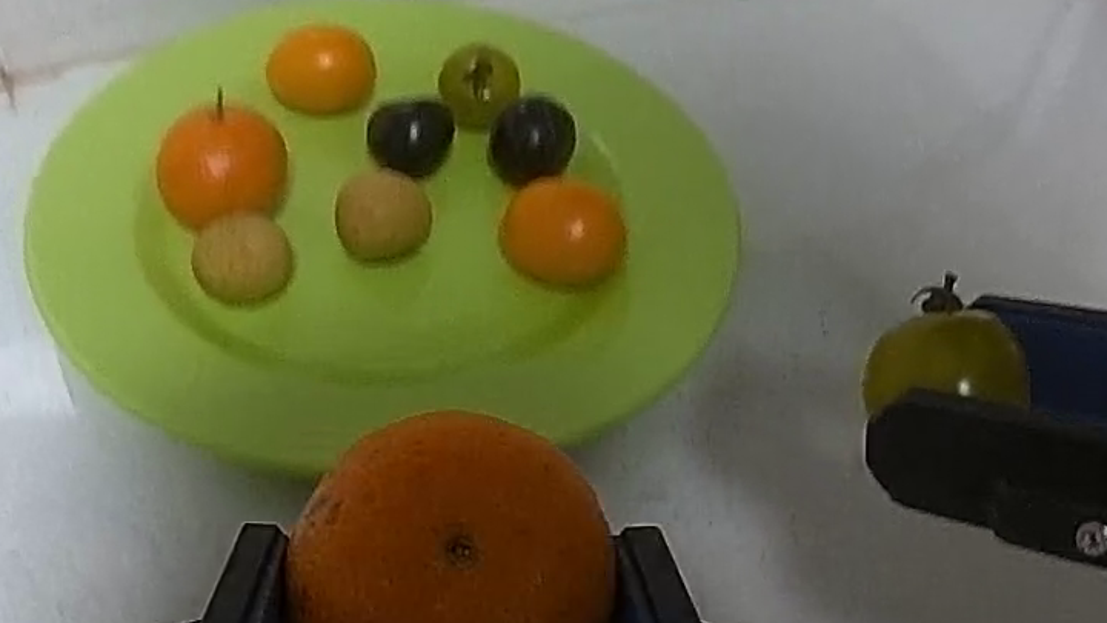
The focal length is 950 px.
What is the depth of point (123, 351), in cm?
23.4
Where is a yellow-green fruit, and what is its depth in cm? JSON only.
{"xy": [960, 353], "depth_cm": 13.0}
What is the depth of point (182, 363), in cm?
23.6
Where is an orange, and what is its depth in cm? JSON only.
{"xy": [455, 546], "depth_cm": 9.9}
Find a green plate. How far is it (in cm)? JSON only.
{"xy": [275, 386], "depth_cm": 23.6}
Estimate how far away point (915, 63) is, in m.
0.401
